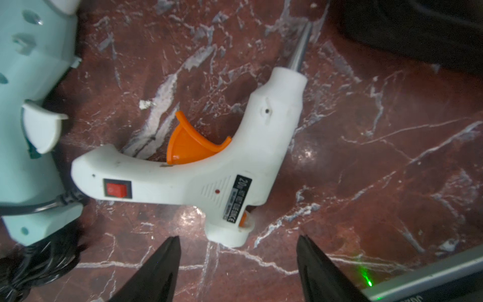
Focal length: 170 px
Prompt: How do I reposition the tool tip sideways and up or down so it's aimed at the white glue gun at (224, 183), in centimeters?
Response: Left 0.8 centimetres, up 2.7 centimetres

Prompt: How far should the end effector advance along its axis to be level with the white glue gun at (224, 183), in centimeters?
Response: 1.7 centimetres

